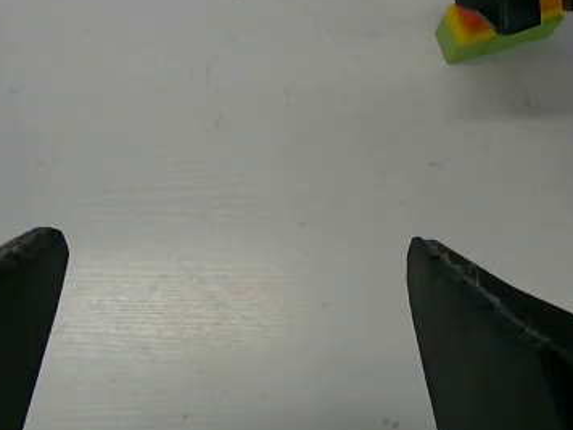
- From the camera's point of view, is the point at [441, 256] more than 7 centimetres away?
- yes
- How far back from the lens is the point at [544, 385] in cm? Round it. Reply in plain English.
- The camera is separated from the point at [544, 385] by 8 centimetres.
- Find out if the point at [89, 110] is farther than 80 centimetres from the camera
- no
